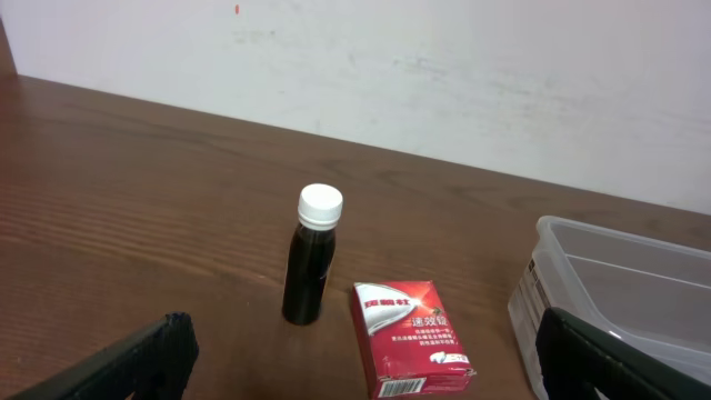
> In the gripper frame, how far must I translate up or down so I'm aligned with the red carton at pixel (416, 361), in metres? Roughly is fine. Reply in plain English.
In the wrist view, the vertical jog that puts the tool tip in line with the red carton is 0.13 m down.
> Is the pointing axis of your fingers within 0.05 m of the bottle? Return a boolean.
false
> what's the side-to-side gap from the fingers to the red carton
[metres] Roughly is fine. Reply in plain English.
The TCP must translate sideways to align with the red carton, by 0.04 m to the right.
